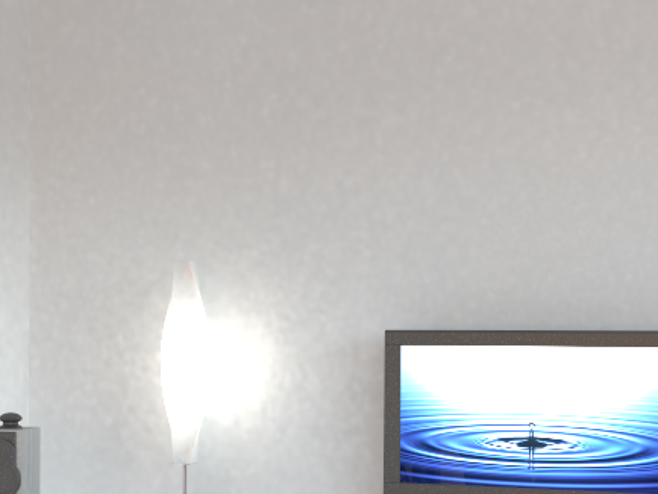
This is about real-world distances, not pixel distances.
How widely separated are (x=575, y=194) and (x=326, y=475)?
1.76m

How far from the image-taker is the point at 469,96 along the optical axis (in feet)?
20.3

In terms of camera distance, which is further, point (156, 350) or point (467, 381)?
point (156, 350)

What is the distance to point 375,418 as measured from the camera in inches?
246

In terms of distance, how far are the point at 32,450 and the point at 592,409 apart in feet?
8.21

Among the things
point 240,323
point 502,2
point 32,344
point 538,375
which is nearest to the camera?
point 538,375

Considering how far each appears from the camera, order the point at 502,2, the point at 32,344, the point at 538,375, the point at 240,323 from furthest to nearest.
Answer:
the point at 32,344 > the point at 240,323 > the point at 502,2 > the point at 538,375

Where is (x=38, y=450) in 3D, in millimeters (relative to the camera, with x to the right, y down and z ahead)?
(-1326, 933, 6149)

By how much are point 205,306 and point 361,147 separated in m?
1.11

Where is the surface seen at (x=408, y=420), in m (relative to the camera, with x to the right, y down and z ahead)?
(0.35, 0.77, 5.94)

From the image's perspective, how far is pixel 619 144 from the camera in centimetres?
591

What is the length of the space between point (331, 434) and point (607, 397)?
1.40m

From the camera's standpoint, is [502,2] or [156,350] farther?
[156,350]

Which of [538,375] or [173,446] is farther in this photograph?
[173,446]

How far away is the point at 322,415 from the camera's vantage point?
6.37m

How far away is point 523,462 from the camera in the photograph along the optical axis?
5.72 m

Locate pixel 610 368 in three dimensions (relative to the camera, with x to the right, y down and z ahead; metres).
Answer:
(1.19, 0.51, 5.61)

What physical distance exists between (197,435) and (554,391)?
5.57 feet

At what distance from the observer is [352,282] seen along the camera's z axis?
6.36m

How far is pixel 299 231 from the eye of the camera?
6.49 m

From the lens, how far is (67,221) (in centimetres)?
700

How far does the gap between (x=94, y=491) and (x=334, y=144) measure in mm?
2152

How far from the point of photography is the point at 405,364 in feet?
19.6
